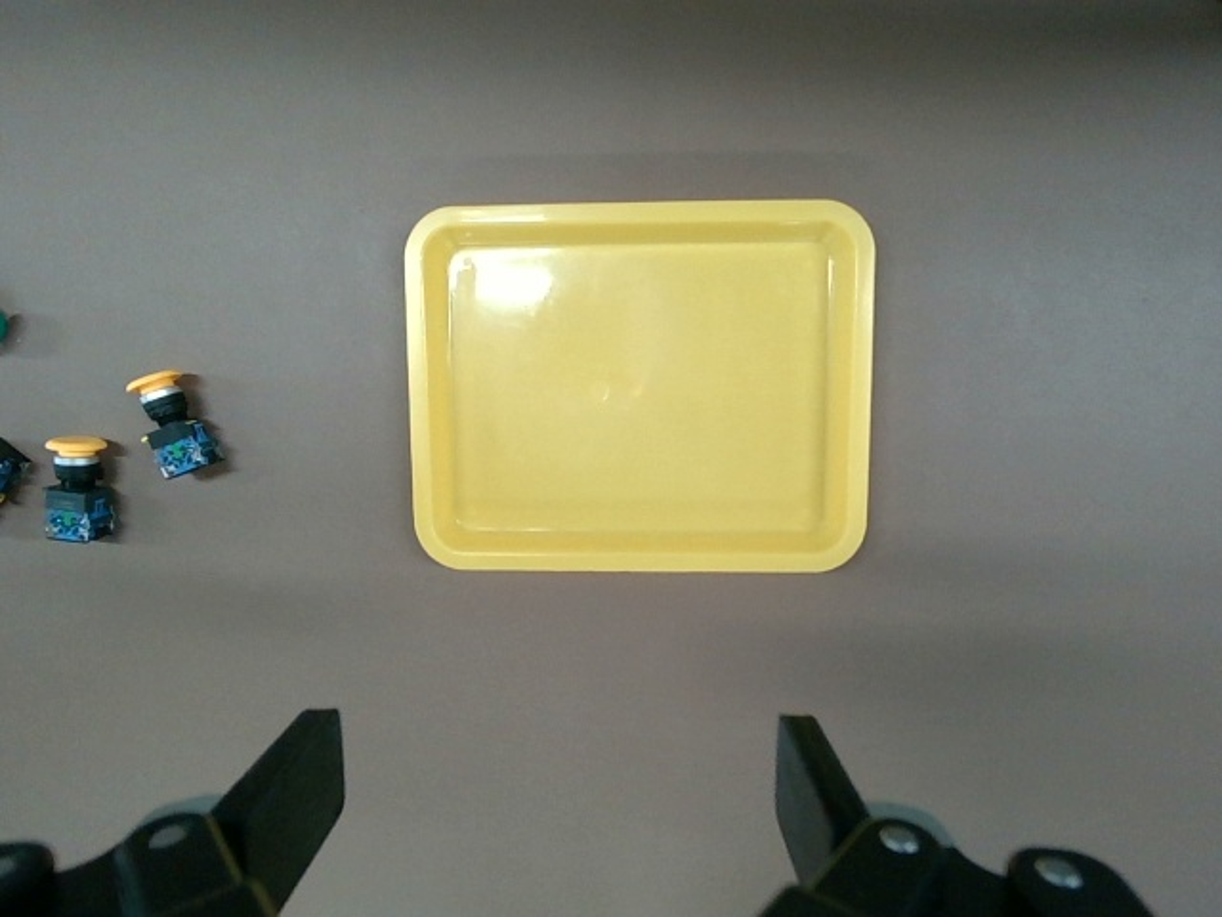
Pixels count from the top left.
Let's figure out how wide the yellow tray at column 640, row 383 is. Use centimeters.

33.7

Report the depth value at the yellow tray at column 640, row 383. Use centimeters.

55.9

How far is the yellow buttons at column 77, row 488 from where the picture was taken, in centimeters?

56.7

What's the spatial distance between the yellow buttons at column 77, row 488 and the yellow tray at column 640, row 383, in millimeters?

443

